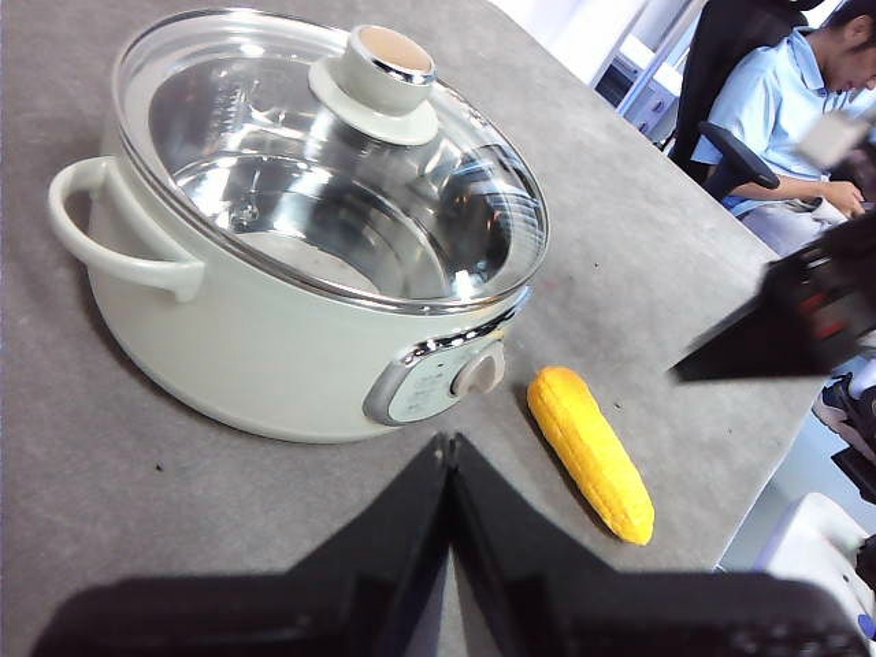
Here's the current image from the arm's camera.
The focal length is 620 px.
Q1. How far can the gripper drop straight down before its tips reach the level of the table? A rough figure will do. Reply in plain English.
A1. The tool tip's height over the table is 0.22 m.

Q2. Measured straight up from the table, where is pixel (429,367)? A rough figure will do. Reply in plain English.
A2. Relative to the table, the height of pixel (429,367) is 0.10 m.

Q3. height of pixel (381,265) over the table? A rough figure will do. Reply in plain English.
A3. Measured up from the table, pixel (381,265) is at 0.03 m.

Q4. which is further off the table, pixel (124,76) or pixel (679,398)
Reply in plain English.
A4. The one that's higher is pixel (124,76).

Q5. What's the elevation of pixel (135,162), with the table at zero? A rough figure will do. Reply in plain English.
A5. Measured up from the table, pixel (135,162) is at 0.14 m.

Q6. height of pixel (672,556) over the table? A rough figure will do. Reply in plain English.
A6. Pixel (672,556) is 0.00 m above the table.

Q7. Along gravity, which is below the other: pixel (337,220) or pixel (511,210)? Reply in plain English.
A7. Of pixel (337,220) and pixel (511,210), pixel (337,220) is lower.

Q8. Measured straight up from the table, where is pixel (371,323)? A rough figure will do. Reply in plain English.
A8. Measured up from the table, pixel (371,323) is at 0.13 m.

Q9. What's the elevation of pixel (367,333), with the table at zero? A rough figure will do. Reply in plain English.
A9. Pixel (367,333) is 0.12 m above the table.

